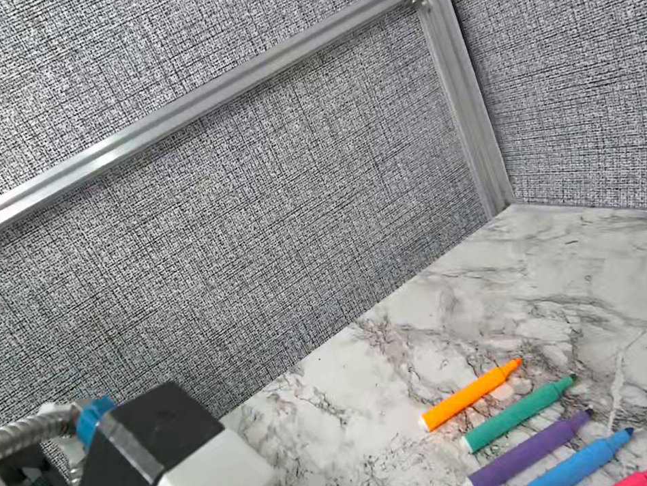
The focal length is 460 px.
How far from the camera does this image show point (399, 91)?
0.805 metres

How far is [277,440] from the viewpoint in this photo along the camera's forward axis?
1.810ft

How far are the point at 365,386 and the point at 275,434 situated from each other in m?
0.126

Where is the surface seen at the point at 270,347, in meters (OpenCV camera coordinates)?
(-0.091, 0.163, 0.750)

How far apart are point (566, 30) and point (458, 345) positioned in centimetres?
43.8

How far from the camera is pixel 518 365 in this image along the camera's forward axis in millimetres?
484

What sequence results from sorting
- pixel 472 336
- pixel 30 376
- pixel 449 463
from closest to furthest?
1. pixel 449 463
2. pixel 472 336
3. pixel 30 376

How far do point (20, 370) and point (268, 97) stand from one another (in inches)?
20.12

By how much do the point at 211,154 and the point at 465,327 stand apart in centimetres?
42.3

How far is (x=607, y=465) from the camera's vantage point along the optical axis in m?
0.356

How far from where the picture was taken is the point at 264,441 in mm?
563

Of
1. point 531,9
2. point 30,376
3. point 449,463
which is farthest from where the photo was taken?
point 531,9

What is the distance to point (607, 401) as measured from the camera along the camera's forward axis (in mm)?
406

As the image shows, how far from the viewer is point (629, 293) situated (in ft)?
1.661

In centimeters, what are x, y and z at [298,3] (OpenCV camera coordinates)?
(-4.1, -34.1, 71.5)

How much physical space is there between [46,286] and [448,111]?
2.329 ft

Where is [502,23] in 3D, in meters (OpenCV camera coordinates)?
(0.275, -0.316, 0.745)

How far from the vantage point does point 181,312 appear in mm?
684

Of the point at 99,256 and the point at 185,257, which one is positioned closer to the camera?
the point at 99,256

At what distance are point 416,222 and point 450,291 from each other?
200 millimetres

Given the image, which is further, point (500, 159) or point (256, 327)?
point (500, 159)

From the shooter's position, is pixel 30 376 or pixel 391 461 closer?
pixel 391 461

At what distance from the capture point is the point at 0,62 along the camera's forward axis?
0.563m
